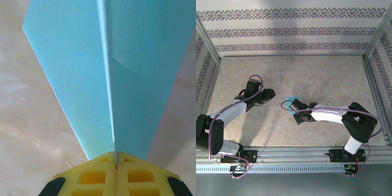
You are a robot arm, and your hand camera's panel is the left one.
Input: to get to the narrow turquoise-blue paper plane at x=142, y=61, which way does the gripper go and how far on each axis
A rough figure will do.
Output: 1 in right, 2 in up and 1 in forward
